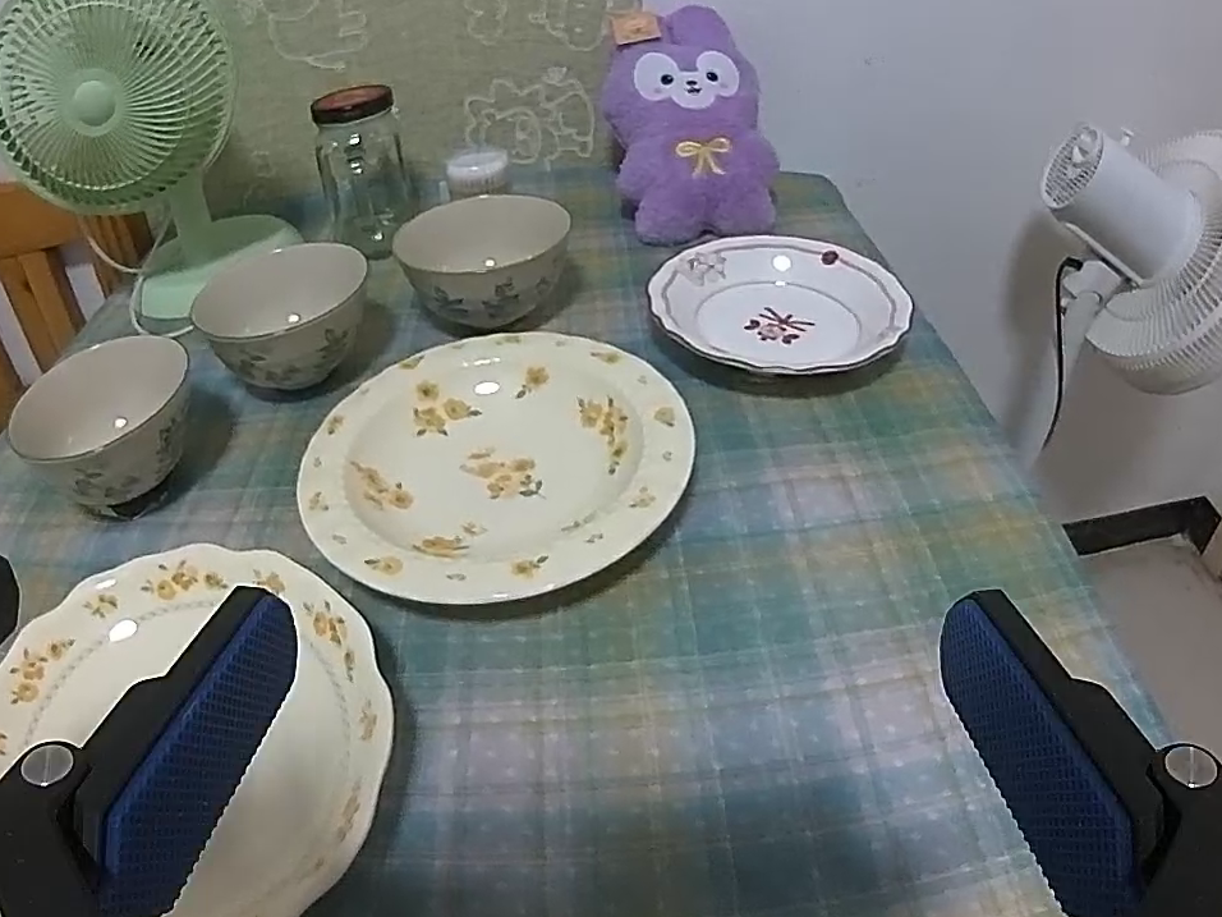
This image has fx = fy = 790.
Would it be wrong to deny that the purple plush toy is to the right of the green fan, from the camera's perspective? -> yes
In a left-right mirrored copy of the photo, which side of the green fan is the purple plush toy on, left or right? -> left
